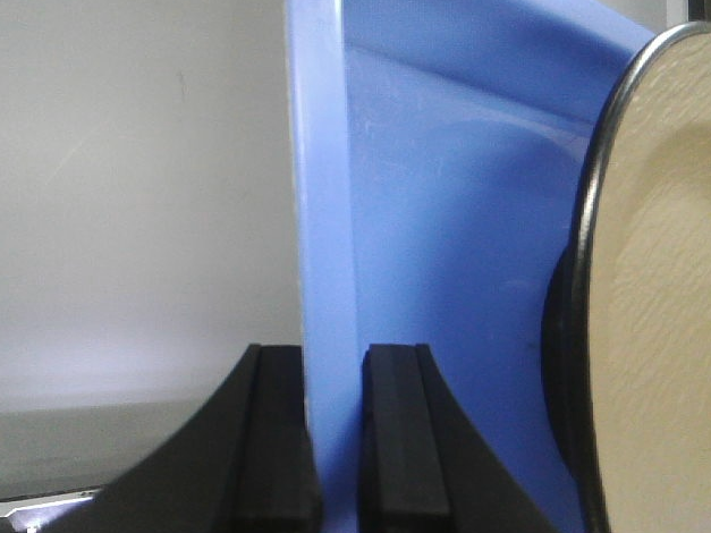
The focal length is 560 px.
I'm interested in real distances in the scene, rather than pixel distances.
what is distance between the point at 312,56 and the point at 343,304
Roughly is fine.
2 inches
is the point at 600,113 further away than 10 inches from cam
no
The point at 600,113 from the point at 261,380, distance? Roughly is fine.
4 inches
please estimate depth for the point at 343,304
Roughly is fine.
4 inches
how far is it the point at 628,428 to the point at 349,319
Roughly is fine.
5 inches
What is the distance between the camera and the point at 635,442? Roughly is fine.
7 inches
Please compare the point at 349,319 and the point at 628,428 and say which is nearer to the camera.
the point at 349,319
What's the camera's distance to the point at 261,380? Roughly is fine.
4 inches
